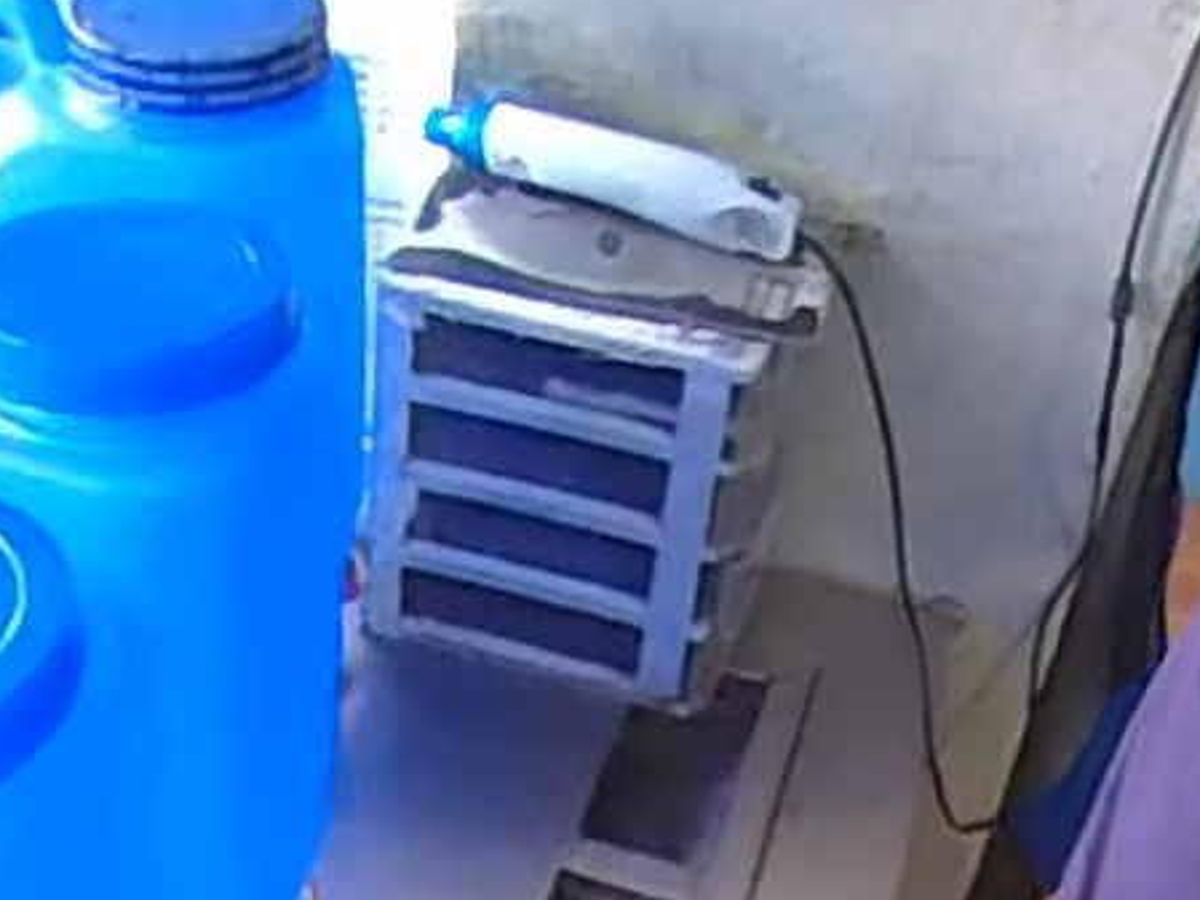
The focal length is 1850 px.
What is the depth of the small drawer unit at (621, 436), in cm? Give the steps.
Edges: (618, 215), (500, 658)
Real size ≈ 26.9 cm
Apparent size = √((618 − 500)² + (658 − 215)²) = 458 px
Depth = focal length × real size ÷ apparent size = 1850 × 26.9 ÷ 458 = 108.7 cm
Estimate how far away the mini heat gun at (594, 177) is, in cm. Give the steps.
Edges: (430, 111), (799, 229)
Real size ≈ 22.3 cm
Apparent size = √((799 − 430)² + (229 − 111)²) = 387 px
Depth = focal length × real size ÷ apparent size = 1850 × 22.3 ÷ 387 = 106.6 cm
